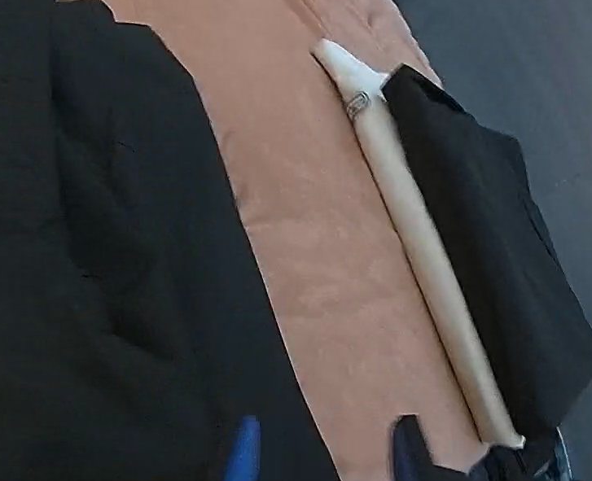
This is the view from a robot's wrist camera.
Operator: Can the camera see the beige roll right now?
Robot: Yes.
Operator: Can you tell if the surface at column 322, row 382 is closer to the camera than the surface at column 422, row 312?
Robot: Yes.
